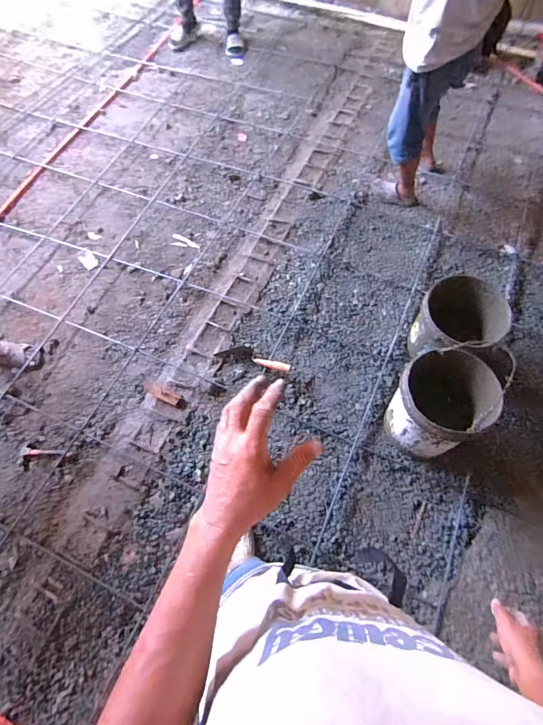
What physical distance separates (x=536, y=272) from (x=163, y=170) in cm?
201.8

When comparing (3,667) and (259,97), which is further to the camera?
(259,97)

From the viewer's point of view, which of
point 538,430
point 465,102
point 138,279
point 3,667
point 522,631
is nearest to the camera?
point 522,631

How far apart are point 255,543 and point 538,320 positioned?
155.5 centimetres

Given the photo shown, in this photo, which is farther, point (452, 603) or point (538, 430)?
point (538, 430)

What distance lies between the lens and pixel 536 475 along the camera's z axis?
146.9 cm

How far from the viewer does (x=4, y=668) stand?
1172mm

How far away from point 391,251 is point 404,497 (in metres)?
1.149

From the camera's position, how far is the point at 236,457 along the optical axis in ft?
1.260

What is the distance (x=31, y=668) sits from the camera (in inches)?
46.68

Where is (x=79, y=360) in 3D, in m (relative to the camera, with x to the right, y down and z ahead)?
(-0.843, -0.006, 1.670)

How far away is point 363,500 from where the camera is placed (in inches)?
54.67

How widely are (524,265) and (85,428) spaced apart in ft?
6.879

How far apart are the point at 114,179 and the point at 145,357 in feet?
3.654

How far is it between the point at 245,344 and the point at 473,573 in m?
1.186

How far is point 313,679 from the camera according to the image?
25.4cm

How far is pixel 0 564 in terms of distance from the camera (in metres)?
1.309

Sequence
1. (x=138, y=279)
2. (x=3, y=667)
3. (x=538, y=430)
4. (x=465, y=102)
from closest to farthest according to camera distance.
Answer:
(x=3, y=667) → (x=538, y=430) → (x=138, y=279) → (x=465, y=102)

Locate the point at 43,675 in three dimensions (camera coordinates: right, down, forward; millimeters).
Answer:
(-712, 979, 1185)

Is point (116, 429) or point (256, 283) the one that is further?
point (256, 283)

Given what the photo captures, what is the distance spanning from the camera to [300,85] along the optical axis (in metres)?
2.313

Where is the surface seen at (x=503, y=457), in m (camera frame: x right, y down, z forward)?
(0.952, 0.391, 1.516)

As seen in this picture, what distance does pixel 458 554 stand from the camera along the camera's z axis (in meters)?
1.287
